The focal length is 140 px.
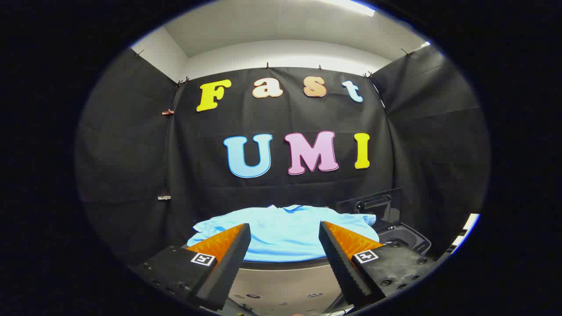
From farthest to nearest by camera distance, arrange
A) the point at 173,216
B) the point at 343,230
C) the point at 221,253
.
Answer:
the point at 173,216 → the point at 343,230 → the point at 221,253

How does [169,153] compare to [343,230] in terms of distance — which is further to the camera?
[169,153]

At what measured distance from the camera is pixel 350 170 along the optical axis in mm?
968

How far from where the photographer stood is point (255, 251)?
21.4 cm

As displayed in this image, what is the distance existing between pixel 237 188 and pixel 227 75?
1.034 meters

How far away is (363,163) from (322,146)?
0.362m

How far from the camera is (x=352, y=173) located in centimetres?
96.7

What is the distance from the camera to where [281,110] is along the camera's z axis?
0.940 m

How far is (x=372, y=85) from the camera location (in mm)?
1052

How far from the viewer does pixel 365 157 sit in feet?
3.234

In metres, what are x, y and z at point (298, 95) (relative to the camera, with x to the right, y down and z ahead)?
(0.107, -0.592, 0.964)

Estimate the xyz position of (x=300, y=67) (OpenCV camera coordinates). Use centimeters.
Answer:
(14.5, -96.5, 98.7)

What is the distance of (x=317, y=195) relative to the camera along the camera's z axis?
93.4 centimetres

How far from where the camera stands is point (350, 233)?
107 millimetres

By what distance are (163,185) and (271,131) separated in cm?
89.0

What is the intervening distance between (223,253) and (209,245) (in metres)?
0.018

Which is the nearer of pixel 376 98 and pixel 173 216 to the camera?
pixel 173 216
